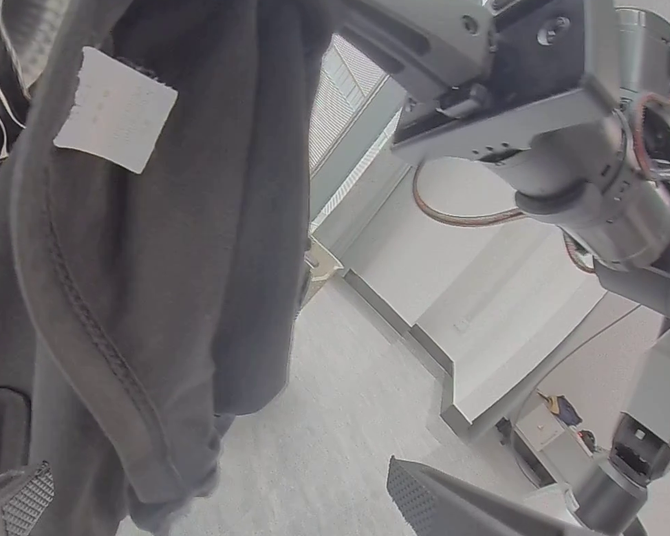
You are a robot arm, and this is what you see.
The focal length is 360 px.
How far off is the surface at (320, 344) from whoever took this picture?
141.7 cm
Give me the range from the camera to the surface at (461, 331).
255.0 cm
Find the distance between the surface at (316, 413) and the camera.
100.5 cm
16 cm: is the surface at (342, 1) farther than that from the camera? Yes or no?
No
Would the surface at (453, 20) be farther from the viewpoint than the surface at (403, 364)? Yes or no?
No
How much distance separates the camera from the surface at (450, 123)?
14.0 cm
